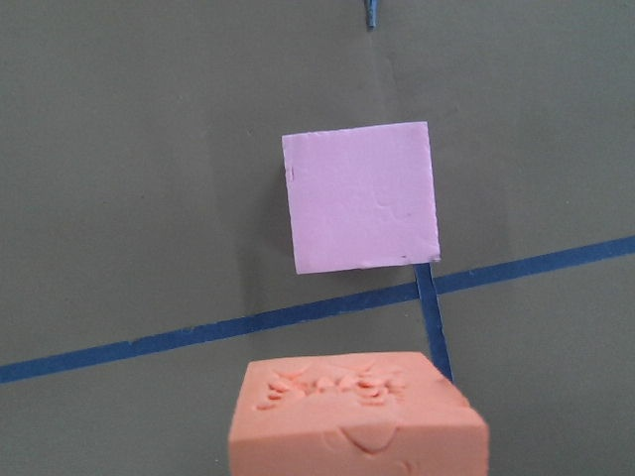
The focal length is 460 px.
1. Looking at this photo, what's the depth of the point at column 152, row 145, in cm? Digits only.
24.9
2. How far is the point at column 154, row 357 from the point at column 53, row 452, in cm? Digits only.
7.8
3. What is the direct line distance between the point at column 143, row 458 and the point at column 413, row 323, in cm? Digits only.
16.7
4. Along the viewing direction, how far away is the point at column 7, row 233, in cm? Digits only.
25.0
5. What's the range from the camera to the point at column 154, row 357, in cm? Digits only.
25.3
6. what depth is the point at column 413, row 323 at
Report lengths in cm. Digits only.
25.5
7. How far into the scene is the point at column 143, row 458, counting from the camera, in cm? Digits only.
25.5
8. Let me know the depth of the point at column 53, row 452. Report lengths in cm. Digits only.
25.4
